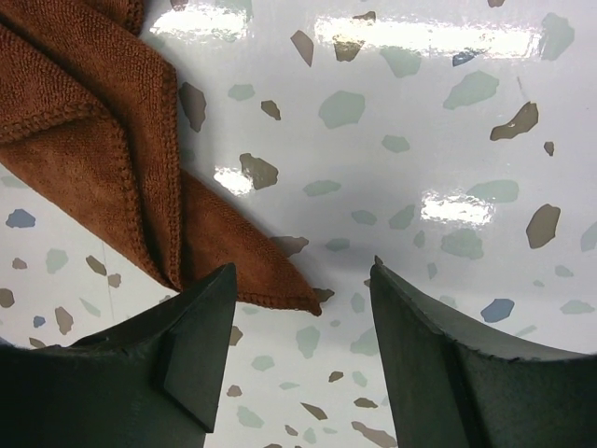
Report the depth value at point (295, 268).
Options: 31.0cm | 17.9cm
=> 17.9cm
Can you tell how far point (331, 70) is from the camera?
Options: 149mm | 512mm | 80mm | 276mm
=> 149mm
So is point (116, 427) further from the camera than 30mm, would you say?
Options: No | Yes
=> Yes
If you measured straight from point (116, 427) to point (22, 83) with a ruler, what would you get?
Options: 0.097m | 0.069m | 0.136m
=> 0.136m
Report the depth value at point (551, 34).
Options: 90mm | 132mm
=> 132mm
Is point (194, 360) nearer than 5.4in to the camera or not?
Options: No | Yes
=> Yes
